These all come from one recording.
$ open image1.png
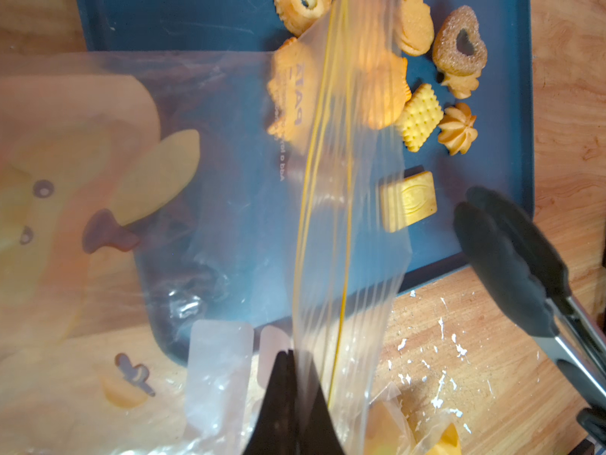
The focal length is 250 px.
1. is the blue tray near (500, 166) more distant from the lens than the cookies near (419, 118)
yep
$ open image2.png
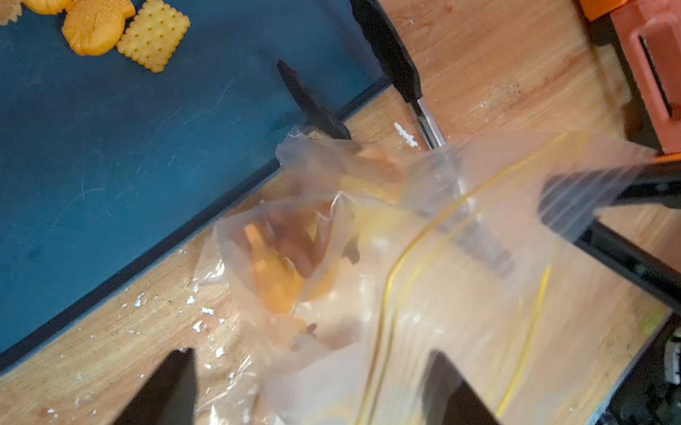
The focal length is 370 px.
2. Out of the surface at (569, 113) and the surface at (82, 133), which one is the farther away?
the surface at (569, 113)
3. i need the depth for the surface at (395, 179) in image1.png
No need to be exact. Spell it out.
twenty-one centimetres
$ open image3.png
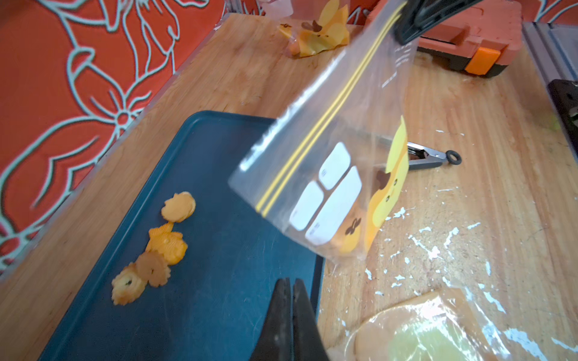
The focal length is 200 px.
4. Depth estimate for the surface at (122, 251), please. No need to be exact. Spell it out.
twenty-six centimetres
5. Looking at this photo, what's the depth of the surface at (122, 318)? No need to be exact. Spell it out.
twenty-three centimetres
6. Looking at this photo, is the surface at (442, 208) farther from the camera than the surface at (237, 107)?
nope
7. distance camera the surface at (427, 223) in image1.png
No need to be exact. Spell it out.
twenty-three centimetres
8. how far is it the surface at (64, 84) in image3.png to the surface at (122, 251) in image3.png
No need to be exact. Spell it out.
twenty-five centimetres
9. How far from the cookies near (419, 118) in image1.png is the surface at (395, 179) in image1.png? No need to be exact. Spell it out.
five centimetres
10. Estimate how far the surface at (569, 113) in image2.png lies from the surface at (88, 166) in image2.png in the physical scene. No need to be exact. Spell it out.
forty-five centimetres
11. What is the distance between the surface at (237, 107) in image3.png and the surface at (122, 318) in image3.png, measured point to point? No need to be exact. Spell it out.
thirty-two centimetres
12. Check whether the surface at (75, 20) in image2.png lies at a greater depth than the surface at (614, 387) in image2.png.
nope
